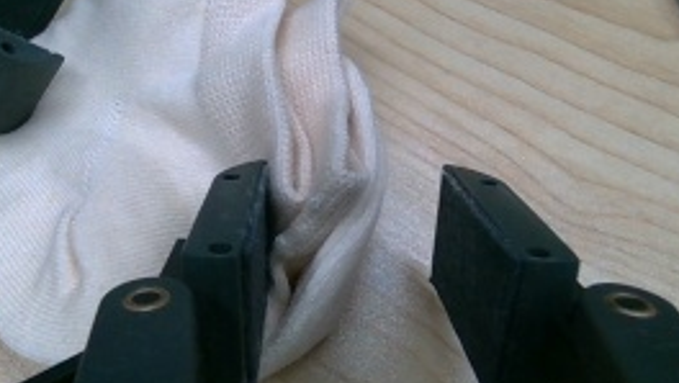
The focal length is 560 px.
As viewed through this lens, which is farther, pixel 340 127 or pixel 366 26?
pixel 366 26

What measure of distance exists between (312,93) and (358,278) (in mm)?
40

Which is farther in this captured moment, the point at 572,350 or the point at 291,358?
the point at 291,358

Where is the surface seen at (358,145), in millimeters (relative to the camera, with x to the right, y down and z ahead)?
(3, -8, 95)

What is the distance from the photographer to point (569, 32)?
152 millimetres

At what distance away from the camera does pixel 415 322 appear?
4.36 inches

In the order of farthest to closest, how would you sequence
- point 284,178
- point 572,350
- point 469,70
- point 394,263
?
point 469,70 > point 394,263 > point 284,178 > point 572,350

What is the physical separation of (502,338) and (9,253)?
81 mm

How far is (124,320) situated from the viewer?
2.35 inches

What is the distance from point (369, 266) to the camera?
0.116 metres

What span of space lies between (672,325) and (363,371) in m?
0.056

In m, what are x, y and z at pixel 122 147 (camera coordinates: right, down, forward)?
(-0.040, -0.008, 0.100)

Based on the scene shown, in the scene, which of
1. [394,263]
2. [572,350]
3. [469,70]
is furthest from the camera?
[469,70]

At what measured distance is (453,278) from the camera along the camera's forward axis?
0.091 meters

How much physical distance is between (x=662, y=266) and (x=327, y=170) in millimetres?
77

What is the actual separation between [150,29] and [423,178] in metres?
0.066

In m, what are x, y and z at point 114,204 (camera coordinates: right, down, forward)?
(-0.040, 0.002, 0.096)

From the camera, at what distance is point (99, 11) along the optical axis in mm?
116

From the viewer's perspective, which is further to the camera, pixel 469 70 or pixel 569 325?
pixel 469 70

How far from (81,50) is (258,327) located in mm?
75

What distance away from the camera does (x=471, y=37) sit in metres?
0.149

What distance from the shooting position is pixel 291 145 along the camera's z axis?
0.093 meters

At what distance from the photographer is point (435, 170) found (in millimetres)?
128
